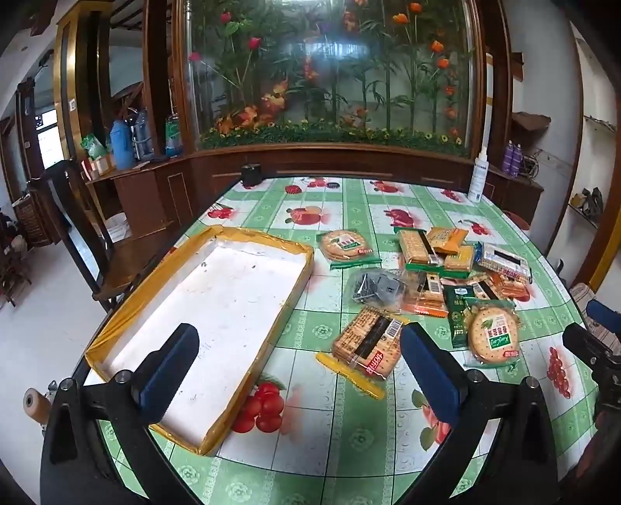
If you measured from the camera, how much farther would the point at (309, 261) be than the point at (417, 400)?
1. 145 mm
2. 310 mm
1.

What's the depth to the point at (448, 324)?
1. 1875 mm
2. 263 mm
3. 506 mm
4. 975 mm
2.

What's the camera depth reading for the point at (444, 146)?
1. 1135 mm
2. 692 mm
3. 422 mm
1.

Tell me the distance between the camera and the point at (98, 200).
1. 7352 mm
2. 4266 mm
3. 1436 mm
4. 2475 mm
3.

